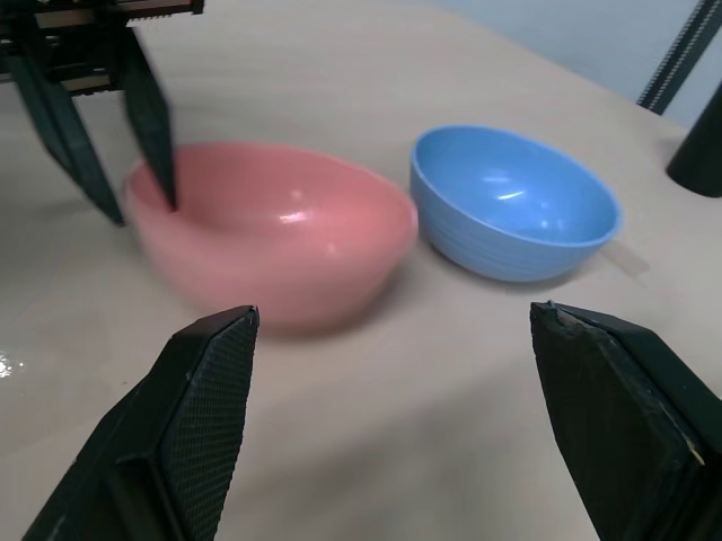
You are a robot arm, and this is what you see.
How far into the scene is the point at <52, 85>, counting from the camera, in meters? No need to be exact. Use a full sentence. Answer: The point at <52, 85> appears at a camera distance of 0.16 m.
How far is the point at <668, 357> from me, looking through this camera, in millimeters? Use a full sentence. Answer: The camera sees the point at <668, 357> at a depth of 68 mm.
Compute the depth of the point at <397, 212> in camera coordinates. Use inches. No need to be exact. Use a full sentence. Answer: The point at <397, 212> has a depth from the camera of 9 in.
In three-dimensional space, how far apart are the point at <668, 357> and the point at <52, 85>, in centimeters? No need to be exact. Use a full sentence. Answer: The actual distance between the point at <668, 357> and the point at <52, 85> is close to 21 cm.
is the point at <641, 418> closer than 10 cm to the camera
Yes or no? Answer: Yes
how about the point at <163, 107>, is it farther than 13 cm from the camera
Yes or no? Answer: Yes
